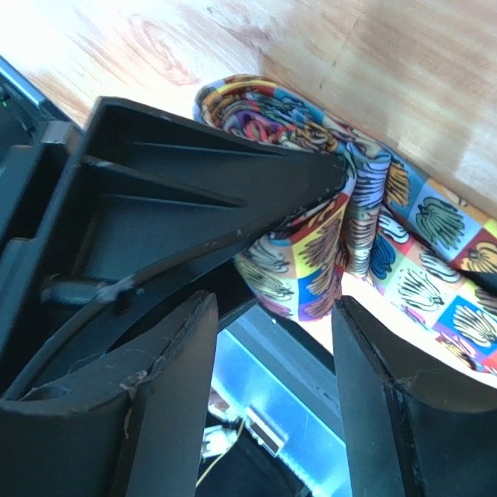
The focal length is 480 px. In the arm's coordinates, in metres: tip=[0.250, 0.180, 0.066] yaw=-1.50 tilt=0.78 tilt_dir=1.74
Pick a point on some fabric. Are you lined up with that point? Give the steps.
Fabric: pixel (396, 233)
Going straight down, the gripper lands at: (365, 215)
Error right in the picture ≈ 0.012 m
Error up in the picture ≈ -0.003 m
Picture right, in the arm's axes = (cos(yaw), sin(yaw)) = (cos(-1.50), sin(-1.50)) = (0.071, -0.997)
Picture up, in the arm's axes = (-sin(yaw), cos(yaw)) = (0.997, 0.071)
Move = error right * picture right + error up * picture up = 0.012 * (0.071, -0.997) + (-0.003) * (0.997, 0.071) = (-0.002, -0.012) m
New position = tip + move = (0.250, 0.180) + (-0.002, -0.012) = (0.248, 0.168) m
Distance to move = sqrt((-0.002)^2 + (-0.012)^2) = 0.012 m
Lined up (within 0.02 m)? 0.012 < 0.02, so yes
